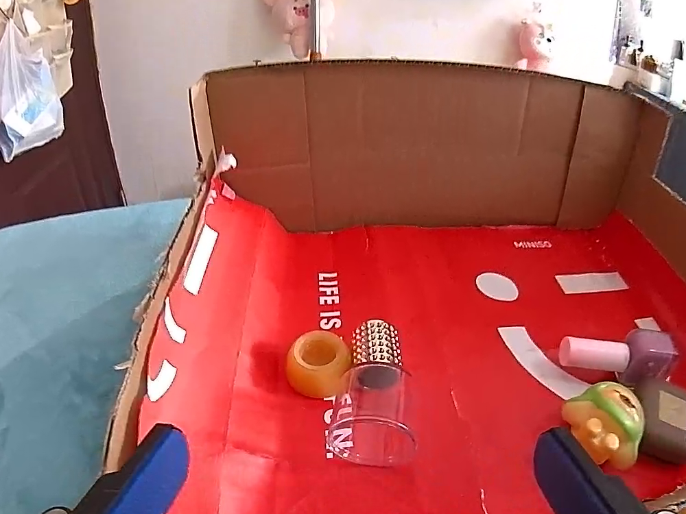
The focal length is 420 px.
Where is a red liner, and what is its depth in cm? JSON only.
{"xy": [431, 297], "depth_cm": 27.8}
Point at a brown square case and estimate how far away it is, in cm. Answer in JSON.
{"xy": [668, 416], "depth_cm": 18.4}
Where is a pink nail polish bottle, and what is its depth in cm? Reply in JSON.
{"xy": [623, 351], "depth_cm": 21.1}
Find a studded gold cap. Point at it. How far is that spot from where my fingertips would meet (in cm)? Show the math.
Where the fingertips would meet: at (357, 420), depth ≈ 13.1 cm
Studded gold cap: at (377, 344), depth ≈ 21.7 cm
Forward = object depth - fingertip depth = 21.7 - 13.1 = 8.6 cm
Right of the fingertips ≈ 1.0 cm
Down from the fingertips ≈ -1.7 cm
Distance = sqrt(forward^2 + right^2 + down^2) = sqrt(8.6^2 + 1.0^2 + (-1.7)^2) = 8.8 cm
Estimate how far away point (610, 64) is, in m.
1.16
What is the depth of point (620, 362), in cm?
21.1
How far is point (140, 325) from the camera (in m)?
0.16
